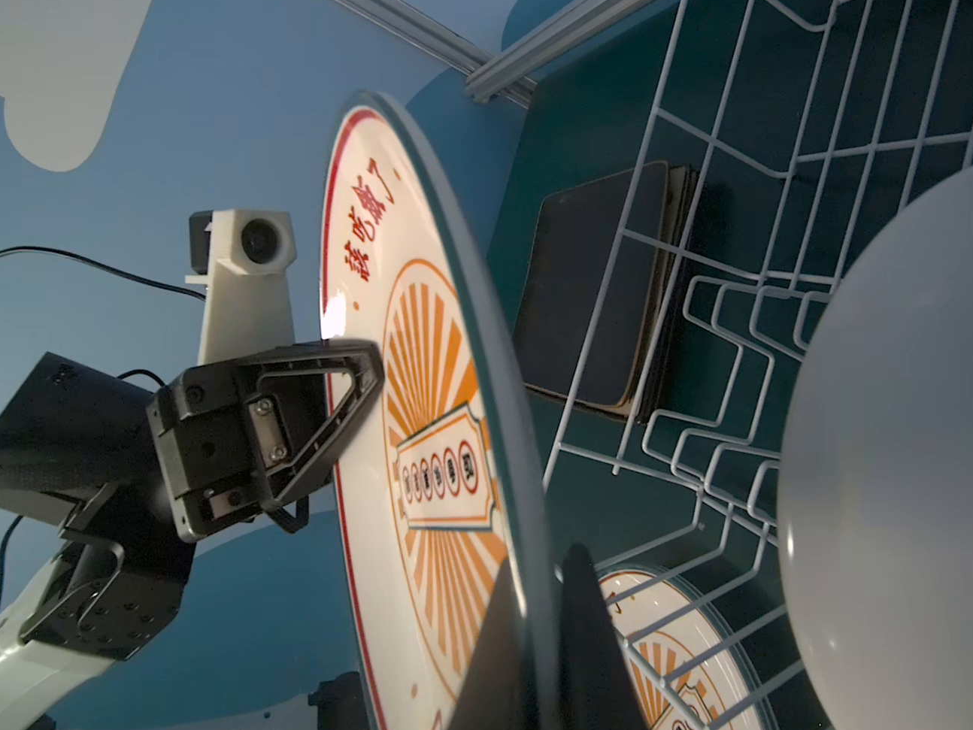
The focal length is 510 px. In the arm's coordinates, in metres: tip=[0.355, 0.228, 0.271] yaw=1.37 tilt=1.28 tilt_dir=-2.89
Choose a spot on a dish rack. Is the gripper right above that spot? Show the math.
Dish rack: at (965, 16)
Where the gripper would land: (802, 606)
Offset right in the image: about 0.096 m
Offset up in the image: about 0.270 m
Image right, in the arm's axes = (cos(yaw), sin(yaw)) = (cos(1.37), sin(1.37)) = (0.199, 0.980)
Image up, in the arm's axes = (-sin(yaw), cos(yaw)) = (-0.980, 0.199)
Move = offset right * image right + offset up * image up = 0.096 * (0.199, 0.980) + 0.270 * (-0.980, 0.199) = (-0.245, 0.148) m
Goal = tip + move = (0.355, 0.228) + (-0.245, 0.148) = (0.110, 0.376) m
Length of the move = sqrt((-0.245)^2 + 0.148^2) = 0.286 m
Lined up (within 0.02 m)? 0.286 >= 0.02, so no
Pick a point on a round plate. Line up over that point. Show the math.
Round plate: at (439, 471)
Where the gripper would land: (802, 606)
Offset right in the image: about -0.059 m
Offset up in the image: about 0.034 m
Image right, in the arm's axes = (cos(yaw), sin(yaw)) = (cos(1.37), sin(1.37)) = (0.199, 0.980)
Image up, in the arm's axes = (-sin(yaw), cos(yaw)) = (-0.980, 0.199)
Move = offset right * image right + offset up * image up = -0.059 * (0.199, 0.980) + 0.034 * (-0.980, 0.199) = (-0.045, -0.051) m
Goal = tip + move = (0.355, 0.228) + (-0.045, -0.051) = (0.310, 0.177) m
Length of the move = sqrt((-0.045)^2 + (-0.051)^2) = 0.068 m
Lined up to begin with (within 0.02 m)? 0.068 >= 0.02, so no
